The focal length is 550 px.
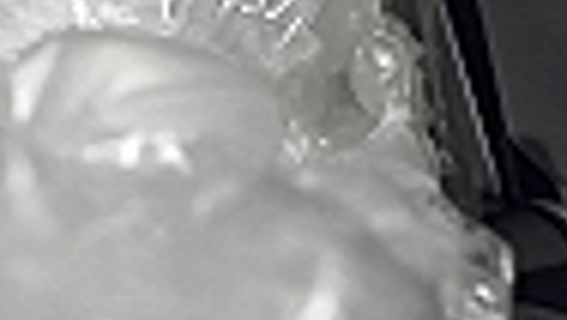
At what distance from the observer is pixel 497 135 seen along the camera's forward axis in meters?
0.514

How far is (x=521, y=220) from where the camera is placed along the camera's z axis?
406mm

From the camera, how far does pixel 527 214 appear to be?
410 mm

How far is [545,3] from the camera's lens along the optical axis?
54.6cm

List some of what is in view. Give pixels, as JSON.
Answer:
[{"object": "trash bag", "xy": [147, 214]}]

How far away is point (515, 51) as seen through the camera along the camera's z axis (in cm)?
53.0

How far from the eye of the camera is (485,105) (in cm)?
52.4

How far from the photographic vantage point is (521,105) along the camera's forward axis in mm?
523
